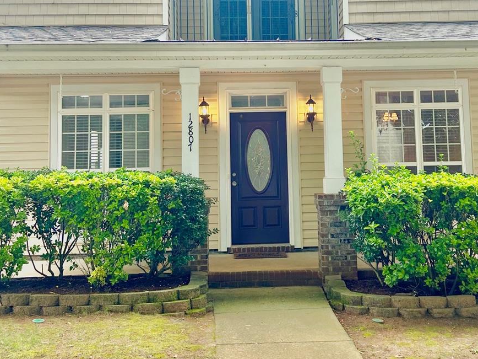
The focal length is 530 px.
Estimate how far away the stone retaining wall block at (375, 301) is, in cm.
535.5
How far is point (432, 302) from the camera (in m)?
5.31
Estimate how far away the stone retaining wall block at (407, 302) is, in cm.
531.2
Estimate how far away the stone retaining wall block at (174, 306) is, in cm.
535.9
